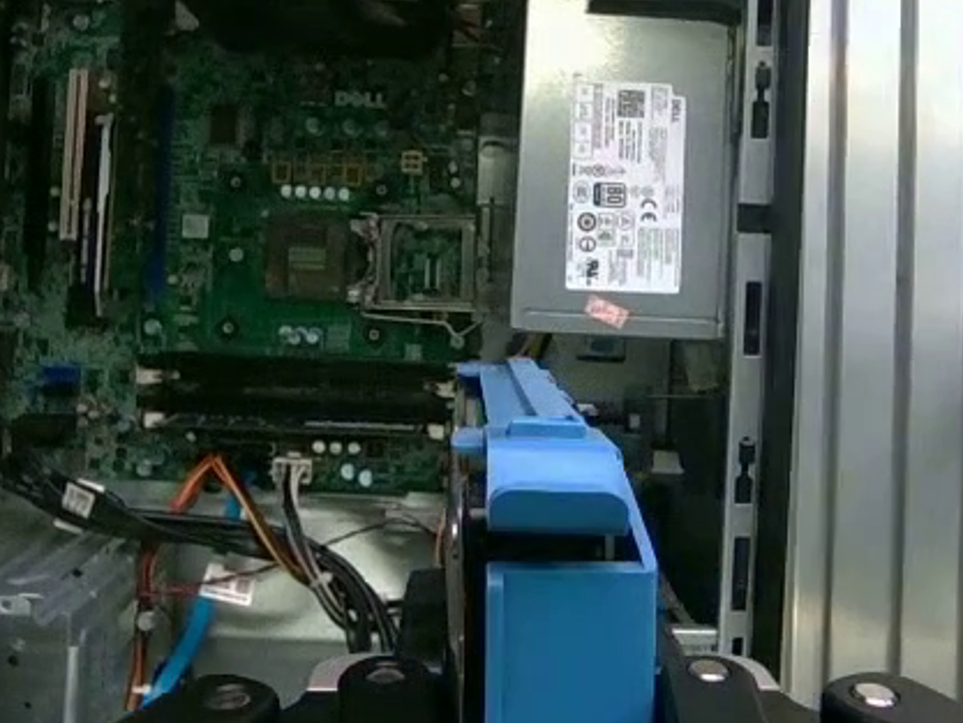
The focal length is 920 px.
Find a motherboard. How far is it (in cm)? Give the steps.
Location: (241, 236)
Opposite edges: (4, 232), (478, 269)
Span in the image = √((478 − 4)² + (269 − 232)²) = 475 px
True span ≈ 24.4 cm
Distance from the camera = focal length × true span ÷ span in the image = 920 × 24.4 ÷ 475 = 47.3 cm
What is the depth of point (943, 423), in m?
0.506
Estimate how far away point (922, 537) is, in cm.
50.5
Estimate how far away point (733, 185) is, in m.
0.337
